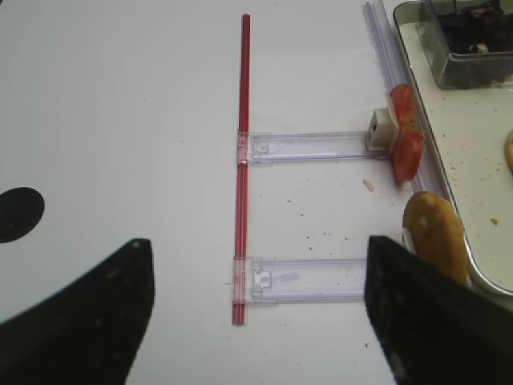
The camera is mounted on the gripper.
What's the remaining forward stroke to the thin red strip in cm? 22.6 cm.
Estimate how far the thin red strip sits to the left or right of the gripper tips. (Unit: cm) Left 1.3 cm.
